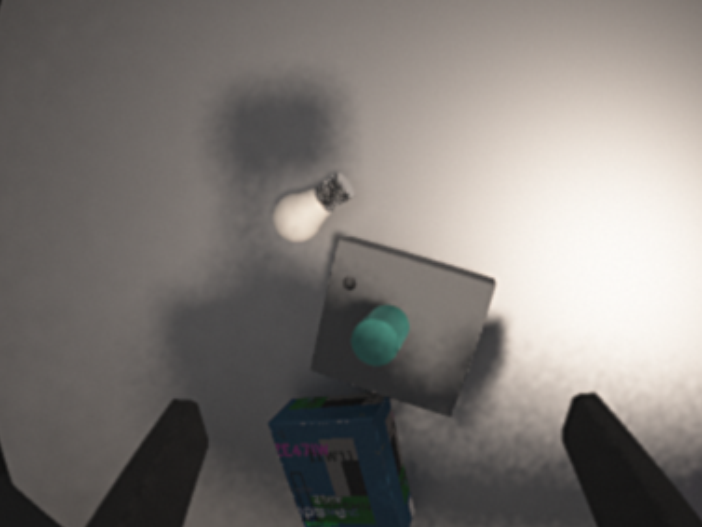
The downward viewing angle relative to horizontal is 71°.
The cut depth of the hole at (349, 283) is 0.6 centimetres.
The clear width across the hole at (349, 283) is 0.6 centimetres.
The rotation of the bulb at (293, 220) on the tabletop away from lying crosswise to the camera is 32°.
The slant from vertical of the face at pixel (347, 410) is 1°.
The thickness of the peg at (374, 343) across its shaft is 1.7 centimetres.
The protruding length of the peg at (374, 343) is 2.2 centimetres.
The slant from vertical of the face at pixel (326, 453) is 90°.
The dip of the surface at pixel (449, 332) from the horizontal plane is 0°.
